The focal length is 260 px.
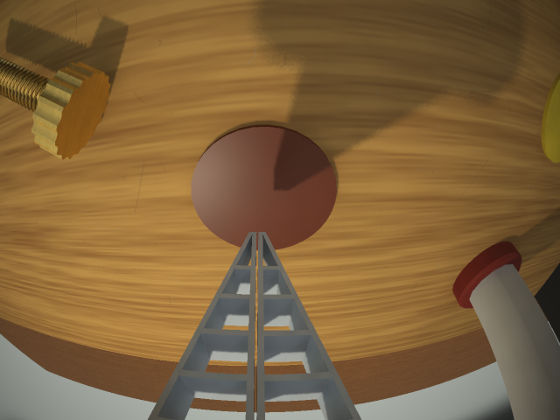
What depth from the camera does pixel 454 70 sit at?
0.381ft

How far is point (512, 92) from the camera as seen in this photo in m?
0.120

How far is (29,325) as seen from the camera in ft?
1.002

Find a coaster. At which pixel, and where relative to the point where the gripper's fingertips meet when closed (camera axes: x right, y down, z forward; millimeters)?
(263, 185), offset (2, -30, 19)

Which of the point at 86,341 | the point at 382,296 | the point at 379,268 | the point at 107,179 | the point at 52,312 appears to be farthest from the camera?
the point at 86,341

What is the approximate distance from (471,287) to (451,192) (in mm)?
121

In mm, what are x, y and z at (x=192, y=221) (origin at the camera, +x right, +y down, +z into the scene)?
(-59, 8, 171)

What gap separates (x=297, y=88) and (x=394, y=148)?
0.068 meters

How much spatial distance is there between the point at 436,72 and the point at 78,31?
0.657 ft

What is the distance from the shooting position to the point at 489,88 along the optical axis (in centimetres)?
12.1

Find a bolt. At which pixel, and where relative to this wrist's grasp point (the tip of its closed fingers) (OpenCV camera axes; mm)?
[59,104], offset (-79, -61, -58)

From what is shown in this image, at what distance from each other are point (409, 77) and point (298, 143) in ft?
0.242

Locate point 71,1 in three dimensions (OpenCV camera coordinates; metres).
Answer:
(-0.110, -0.115, 0.078)

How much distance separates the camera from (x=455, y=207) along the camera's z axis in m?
0.175

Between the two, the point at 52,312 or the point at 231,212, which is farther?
the point at 52,312

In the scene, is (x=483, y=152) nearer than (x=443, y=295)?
Yes

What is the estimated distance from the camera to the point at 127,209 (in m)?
0.162

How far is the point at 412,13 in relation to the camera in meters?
0.099

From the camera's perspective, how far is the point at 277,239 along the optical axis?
7.00 inches
